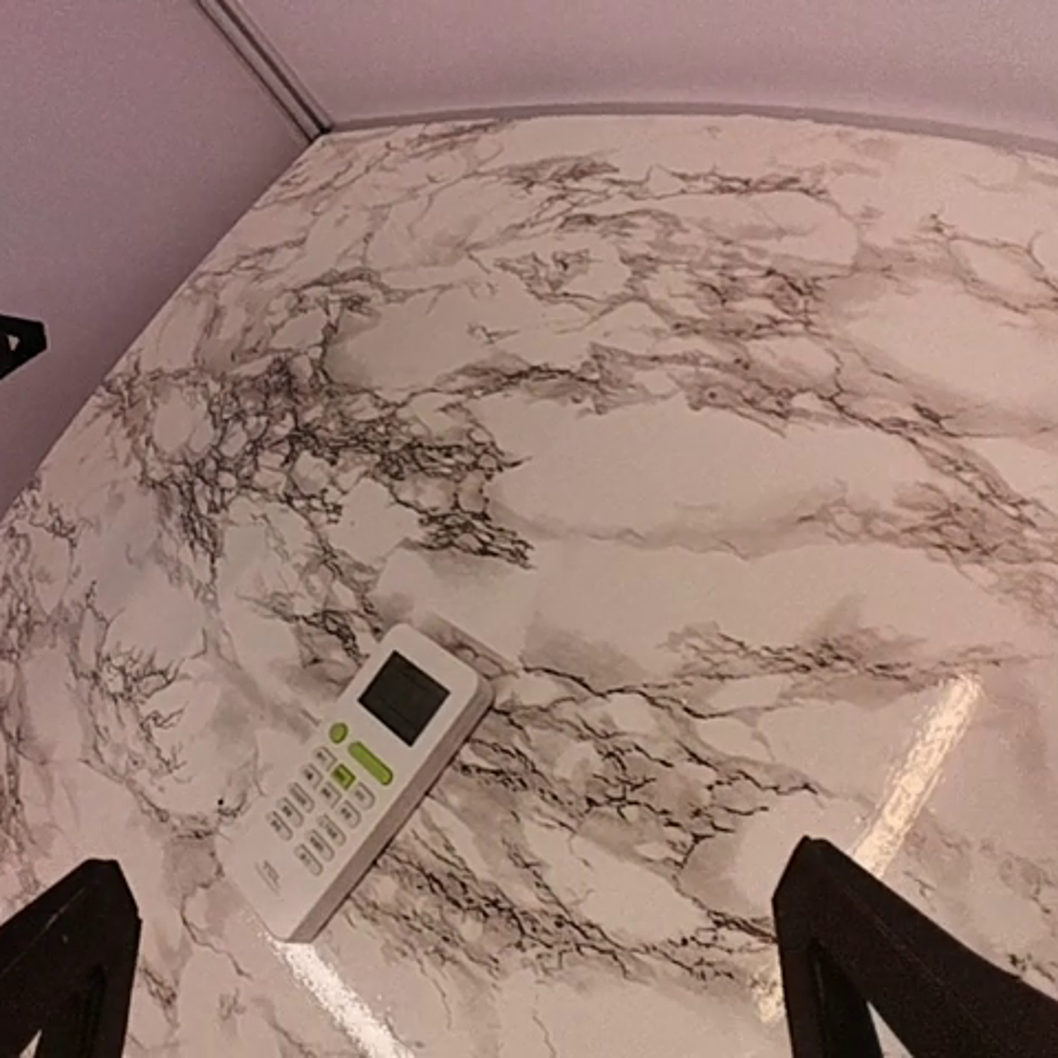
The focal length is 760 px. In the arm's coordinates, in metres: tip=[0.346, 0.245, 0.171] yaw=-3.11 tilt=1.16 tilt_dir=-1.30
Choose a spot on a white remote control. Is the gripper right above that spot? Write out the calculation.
White remote control: at (316, 832)
Spot straight below the gripper: (697, 948)
Error right in the picture ≈ -0.141 m
Error up in the picture ≈ 0.056 m
Picture right, in the arm's axes = (cos(yaw), sin(yaw)) = (cos(-3.11), sin(-3.11)) = (-1.000, -0.032)
Picture up, in the arm's axes = (-sin(yaw), cos(yaw)) = (0.032, -1.000)
Move = error right × picture right + error up × picture up = -0.141 × (-1.000, -0.032) + 0.056 × (0.032, -1.000) = (0.143, -0.051) m
New position = tip + move = (0.346, 0.245) + (0.143, -0.051) = (0.489, 0.194) m
Distance to move = √(0.143² + (-0.051)²) = 0.152 m
Lined up (within 0.02 m)? 0.152 ≥ 0.02, so no
